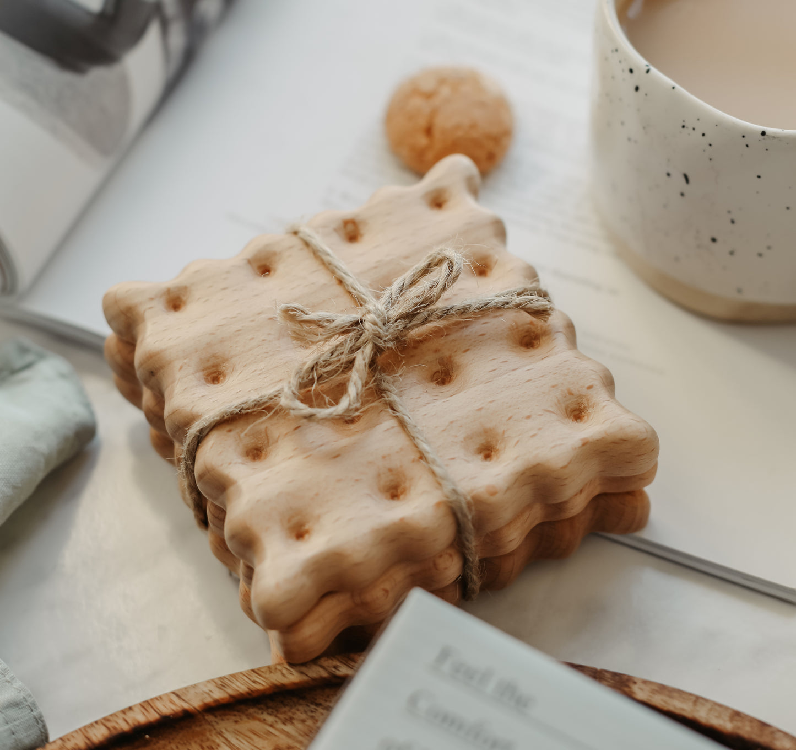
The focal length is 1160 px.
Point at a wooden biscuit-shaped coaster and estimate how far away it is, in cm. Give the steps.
Position in the image: (368, 463)
Opposite edges: (113, 367), (654, 467)
Span in the image = √((654 - 113)² + (467 - 367)²) = 550 px
True span ≈ 12.4 cm
Depth = focal length · true span / span in the image = 1160 · 12.4 / 550 = 26.2 cm
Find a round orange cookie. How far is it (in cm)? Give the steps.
Position in the image: (449, 119)
Opposite edges: (386, 119), (513, 119)
Span in the image = 513 - 386 = 127 px
True span ≈ 3.8 cm
Depth = focal length · true span / span in the image = 1160 · 3.8 / 127 = 34.7 cm
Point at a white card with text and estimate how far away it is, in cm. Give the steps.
Position in the image: (483, 694)
Opposite edges: (356, 678), (715, 744)
Span in the image = √((715 - 356)² + (744 - 678)²) = 365 px
True span ≈ 6.8 cm
Depth = focal length · true span / span in the image = 1160 · 6.8 / 365 = 21.6 cm
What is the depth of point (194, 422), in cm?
26.2
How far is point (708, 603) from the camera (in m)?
0.292
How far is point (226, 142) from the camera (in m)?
0.371
